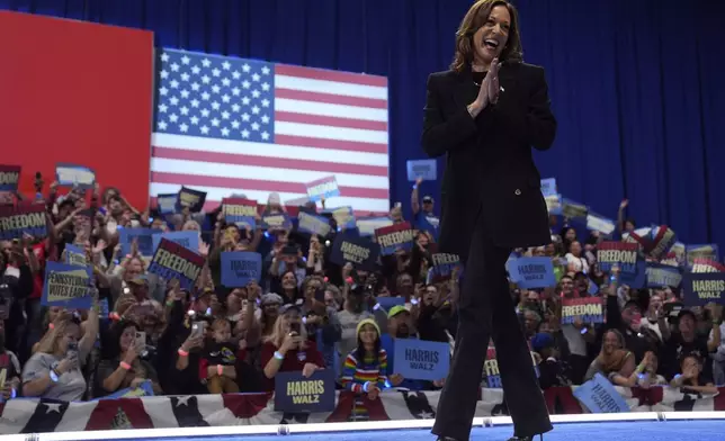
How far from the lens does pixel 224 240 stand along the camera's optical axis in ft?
22.9

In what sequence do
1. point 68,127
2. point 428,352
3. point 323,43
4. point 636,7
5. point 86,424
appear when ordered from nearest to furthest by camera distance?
point 86,424 < point 428,352 < point 68,127 < point 323,43 < point 636,7

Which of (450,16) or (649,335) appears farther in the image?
(450,16)

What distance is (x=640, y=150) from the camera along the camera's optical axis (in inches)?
538

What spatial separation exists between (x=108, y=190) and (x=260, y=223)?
1.45 metres

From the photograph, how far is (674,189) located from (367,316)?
901cm

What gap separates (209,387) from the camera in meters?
5.32

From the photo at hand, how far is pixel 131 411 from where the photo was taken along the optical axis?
465cm

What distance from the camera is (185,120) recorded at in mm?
10516

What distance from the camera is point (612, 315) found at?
6.78m

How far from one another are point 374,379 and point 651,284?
3.30m

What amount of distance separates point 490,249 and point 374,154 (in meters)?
9.58

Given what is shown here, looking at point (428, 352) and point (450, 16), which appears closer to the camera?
point (428, 352)

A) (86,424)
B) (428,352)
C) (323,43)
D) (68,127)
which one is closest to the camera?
(86,424)

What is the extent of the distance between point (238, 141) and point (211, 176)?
1.98 ft

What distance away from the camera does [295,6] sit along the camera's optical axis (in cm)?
1191

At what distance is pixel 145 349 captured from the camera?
5316 mm

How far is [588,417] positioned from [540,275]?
3786mm

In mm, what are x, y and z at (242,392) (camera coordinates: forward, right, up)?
(5414, -737, -1055)

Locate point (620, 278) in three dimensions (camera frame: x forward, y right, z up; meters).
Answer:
(7.34, 2.15, -0.48)

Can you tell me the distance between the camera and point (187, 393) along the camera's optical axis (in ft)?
17.4

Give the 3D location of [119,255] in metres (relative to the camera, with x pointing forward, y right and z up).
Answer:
(6.63, -1.82, -0.27)
